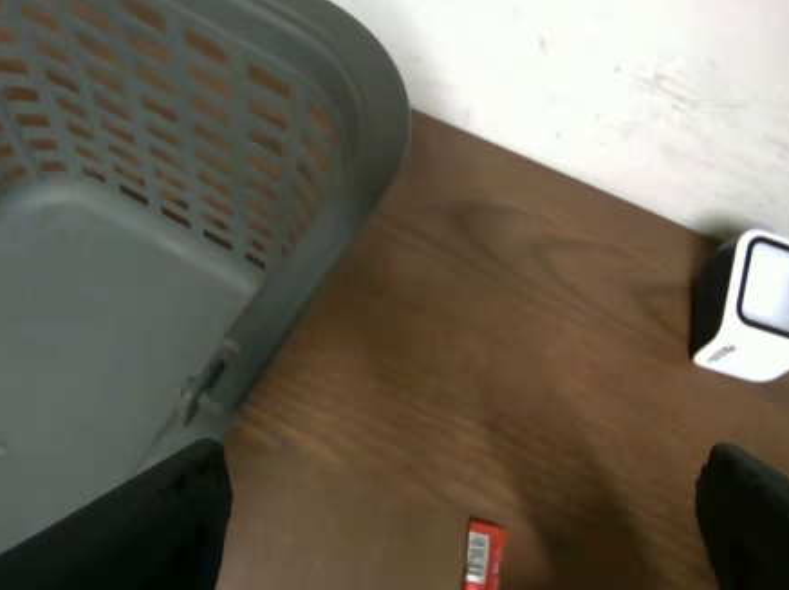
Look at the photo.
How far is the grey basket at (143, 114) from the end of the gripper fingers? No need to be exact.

37 cm.

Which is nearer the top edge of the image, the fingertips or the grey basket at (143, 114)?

The grey basket at (143, 114).

